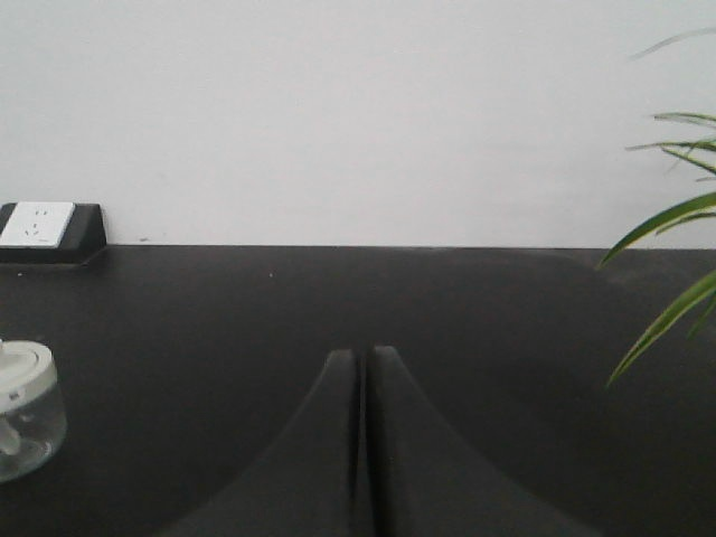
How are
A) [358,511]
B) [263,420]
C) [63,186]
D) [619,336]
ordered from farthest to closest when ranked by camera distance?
[63,186] > [619,336] > [263,420] > [358,511]

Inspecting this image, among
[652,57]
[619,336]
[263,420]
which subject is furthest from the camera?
[652,57]

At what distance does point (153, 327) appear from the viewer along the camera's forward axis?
63.8 centimetres

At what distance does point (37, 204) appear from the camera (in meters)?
0.856

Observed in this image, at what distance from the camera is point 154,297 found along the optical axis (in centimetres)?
71.2

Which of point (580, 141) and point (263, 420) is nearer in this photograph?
point (263, 420)

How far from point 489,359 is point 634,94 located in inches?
19.67

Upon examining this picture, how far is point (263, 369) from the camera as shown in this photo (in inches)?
21.97

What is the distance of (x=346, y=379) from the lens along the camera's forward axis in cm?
10.2

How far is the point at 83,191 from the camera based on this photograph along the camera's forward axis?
87.3 cm

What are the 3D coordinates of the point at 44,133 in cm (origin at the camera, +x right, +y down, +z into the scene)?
(-47.6, -17.6, 84.1)

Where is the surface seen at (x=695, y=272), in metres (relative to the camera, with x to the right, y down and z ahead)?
(0.504, 0.034, 0.836)

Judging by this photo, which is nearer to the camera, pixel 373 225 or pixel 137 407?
pixel 137 407

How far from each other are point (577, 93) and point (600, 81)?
0.035 meters

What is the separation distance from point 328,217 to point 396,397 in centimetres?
79.6

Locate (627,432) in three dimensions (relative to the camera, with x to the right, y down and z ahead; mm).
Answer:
(230, 157, 478)

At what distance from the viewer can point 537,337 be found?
2.068ft

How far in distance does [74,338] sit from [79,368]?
0.230 ft

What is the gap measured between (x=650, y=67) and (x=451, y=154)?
308 mm

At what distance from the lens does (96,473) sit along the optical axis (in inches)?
16.61

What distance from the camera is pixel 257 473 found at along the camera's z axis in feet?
0.242

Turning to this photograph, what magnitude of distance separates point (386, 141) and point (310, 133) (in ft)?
0.382

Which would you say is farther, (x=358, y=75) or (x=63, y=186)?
(x=63, y=186)
